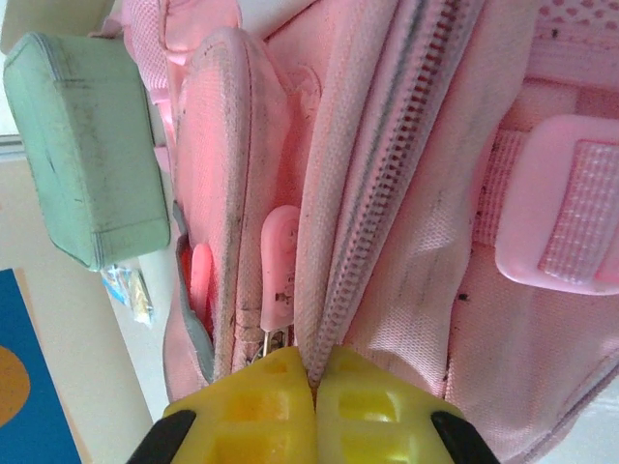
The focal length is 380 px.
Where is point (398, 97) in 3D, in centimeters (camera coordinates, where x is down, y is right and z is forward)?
(-2.5, 1.7, 7.1)

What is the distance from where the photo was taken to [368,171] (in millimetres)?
76

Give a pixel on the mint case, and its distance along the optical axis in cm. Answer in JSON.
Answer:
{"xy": [82, 145], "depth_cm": 38.8}

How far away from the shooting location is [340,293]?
80mm

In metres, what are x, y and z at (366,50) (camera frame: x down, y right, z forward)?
(-0.034, 0.011, 0.071)

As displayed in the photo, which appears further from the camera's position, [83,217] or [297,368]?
[83,217]

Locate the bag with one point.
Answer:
(406, 193)

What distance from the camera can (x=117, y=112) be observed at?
0.405 meters

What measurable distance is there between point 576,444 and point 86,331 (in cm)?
83.9

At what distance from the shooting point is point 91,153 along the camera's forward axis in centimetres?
39.4

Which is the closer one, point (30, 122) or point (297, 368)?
point (297, 368)

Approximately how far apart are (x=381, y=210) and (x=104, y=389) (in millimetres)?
888

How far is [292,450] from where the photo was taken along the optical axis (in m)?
0.054

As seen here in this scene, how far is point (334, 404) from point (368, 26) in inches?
2.70

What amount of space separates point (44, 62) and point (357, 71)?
41.9 cm

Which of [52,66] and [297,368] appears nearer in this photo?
[297,368]

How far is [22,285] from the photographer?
72.5 cm

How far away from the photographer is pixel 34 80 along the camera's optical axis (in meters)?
0.401

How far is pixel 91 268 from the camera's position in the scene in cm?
43.6
